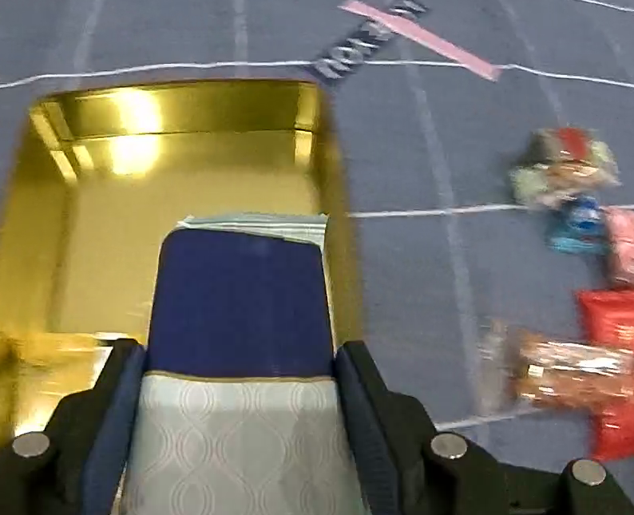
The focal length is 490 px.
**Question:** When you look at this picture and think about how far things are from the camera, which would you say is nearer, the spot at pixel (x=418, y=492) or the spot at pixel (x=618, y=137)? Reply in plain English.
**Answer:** Between the spot at pixel (x=618, y=137) and the spot at pixel (x=418, y=492), the nearer to the camera turns out to be the spot at pixel (x=418, y=492).

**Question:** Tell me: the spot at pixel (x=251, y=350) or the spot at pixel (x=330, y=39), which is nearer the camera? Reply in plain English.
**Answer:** Of the spot at pixel (x=251, y=350) and the spot at pixel (x=330, y=39), the one in front from the camera's view is the spot at pixel (x=251, y=350).

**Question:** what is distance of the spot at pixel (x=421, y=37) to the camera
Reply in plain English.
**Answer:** The spot at pixel (x=421, y=37) appears at a camera distance of 14.1 inches.

